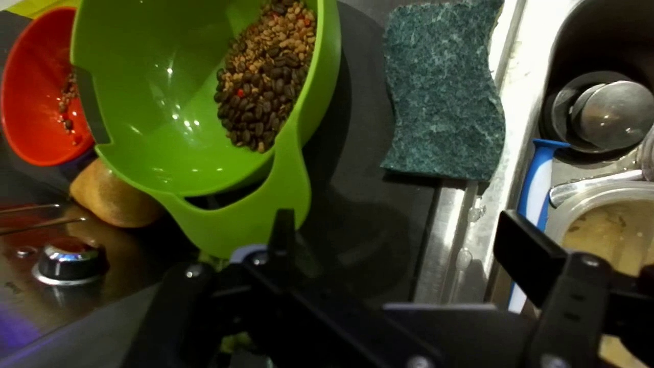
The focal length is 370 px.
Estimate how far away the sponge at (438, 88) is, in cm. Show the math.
Physical size ≈ 6.4 cm
Endpoints: (389, 88), (496, 90)
Apparent size = √((496 - 389)² + (90 - 88)²) = 107 px
Depth = focal length · physical size / apparent size = 370 · 6.4 / 107 = 22.1 cm
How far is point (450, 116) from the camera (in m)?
0.227
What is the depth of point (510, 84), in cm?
23.2
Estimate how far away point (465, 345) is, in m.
0.084
